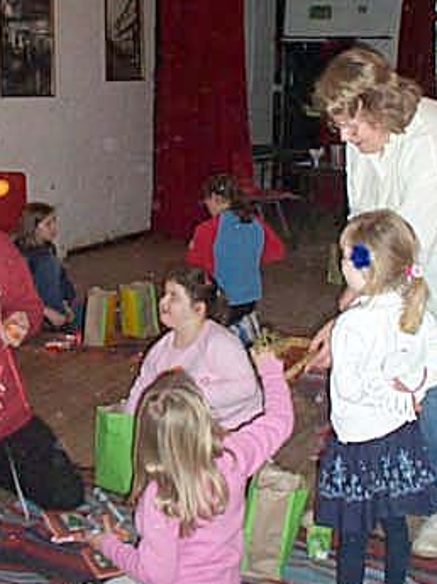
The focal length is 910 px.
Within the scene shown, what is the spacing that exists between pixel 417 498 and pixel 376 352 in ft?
1.35

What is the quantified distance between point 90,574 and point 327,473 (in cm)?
89

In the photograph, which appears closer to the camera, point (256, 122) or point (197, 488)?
point (197, 488)

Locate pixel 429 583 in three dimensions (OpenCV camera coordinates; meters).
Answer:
(0.65, 0.89, 2.95)

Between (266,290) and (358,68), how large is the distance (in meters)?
4.57

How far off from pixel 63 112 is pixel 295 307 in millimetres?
3058

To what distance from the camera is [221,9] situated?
28.8ft

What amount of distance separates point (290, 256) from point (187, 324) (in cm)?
554

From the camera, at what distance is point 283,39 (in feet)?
41.9

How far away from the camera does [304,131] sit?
13.0 m

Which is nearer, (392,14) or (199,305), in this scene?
(199,305)

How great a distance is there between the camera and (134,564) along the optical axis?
7.40 ft

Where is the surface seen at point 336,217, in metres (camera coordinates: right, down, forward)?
(1.39, -0.89, 10.83)

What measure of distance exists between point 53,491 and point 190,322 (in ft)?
2.68

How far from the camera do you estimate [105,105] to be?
28.9 ft

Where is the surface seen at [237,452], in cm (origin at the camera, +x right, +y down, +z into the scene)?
(5, 40, 230)

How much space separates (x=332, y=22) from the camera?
41.0 ft

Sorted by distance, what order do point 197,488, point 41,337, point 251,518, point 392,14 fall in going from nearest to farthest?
1. point 197,488
2. point 251,518
3. point 41,337
4. point 392,14

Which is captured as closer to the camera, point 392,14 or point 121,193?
point 121,193

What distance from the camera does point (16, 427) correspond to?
10.6 ft

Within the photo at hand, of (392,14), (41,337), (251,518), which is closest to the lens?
(251,518)

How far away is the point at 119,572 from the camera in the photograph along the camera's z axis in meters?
2.87

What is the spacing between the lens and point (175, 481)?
215 cm
